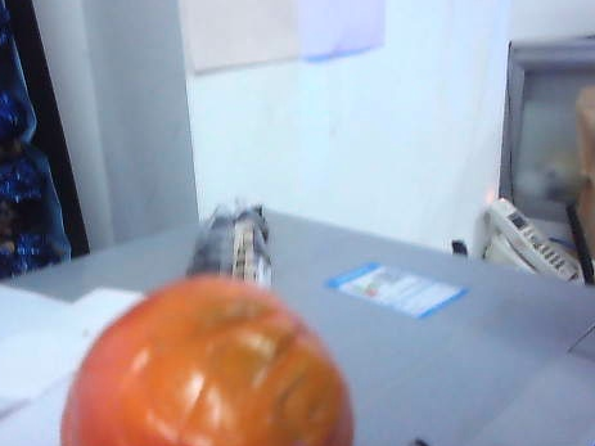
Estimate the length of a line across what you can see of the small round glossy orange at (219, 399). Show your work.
True span ≈ 7.0 cm
Opposite edges: (68, 399), (348, 399)
Span in the image = 348 − 68 = 280 px
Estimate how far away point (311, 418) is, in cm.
13.4
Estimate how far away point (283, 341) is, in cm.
14.2
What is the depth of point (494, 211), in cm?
93.3
